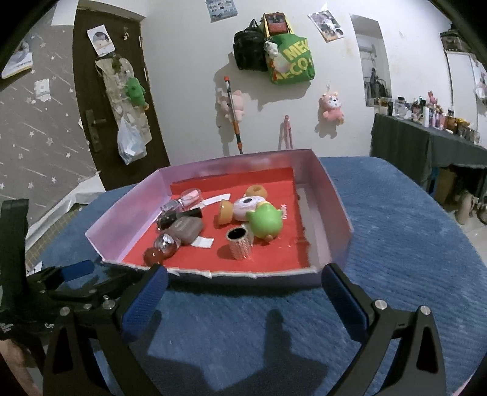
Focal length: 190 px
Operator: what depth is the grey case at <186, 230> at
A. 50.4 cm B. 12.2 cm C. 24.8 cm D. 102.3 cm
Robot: C
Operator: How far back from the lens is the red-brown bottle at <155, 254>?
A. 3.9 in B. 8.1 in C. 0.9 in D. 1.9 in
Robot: B
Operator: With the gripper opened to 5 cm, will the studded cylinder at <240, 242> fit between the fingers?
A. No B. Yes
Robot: B
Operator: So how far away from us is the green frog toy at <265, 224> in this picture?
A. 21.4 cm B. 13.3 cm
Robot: A
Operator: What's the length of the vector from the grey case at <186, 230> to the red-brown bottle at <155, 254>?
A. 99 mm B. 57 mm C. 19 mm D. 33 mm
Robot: B
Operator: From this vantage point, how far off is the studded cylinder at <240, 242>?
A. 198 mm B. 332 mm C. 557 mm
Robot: A
